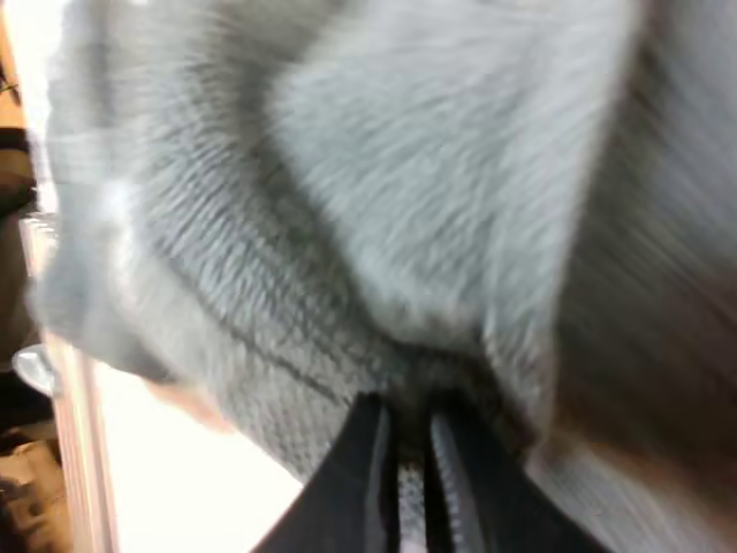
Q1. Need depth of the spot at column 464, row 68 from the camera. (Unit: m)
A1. 0.133 metres

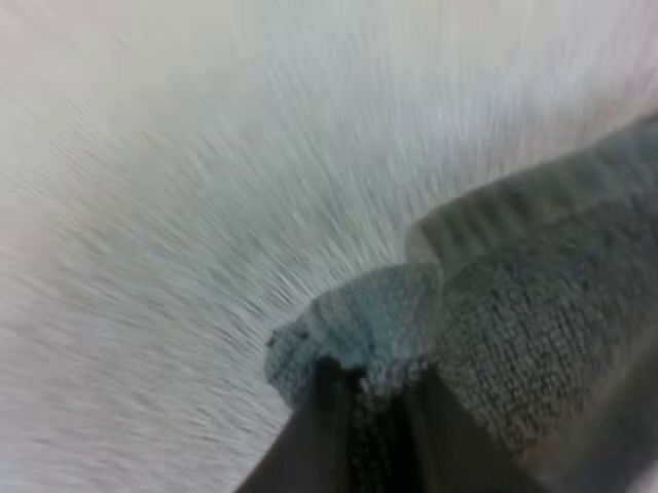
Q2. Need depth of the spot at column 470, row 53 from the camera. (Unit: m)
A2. 0.231 metres

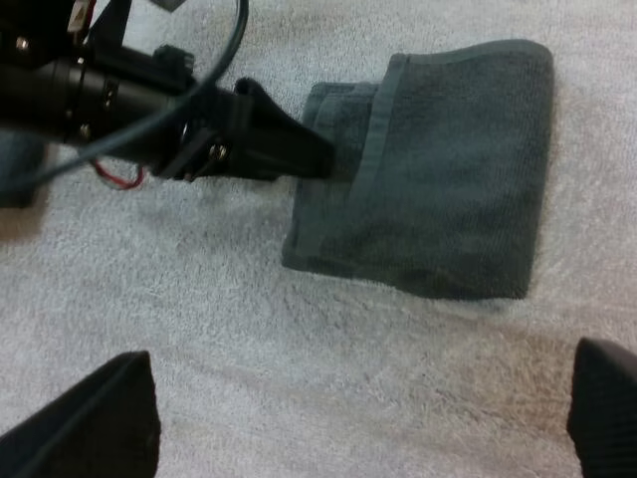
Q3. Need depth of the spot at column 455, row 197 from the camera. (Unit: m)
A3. 0.380 metres

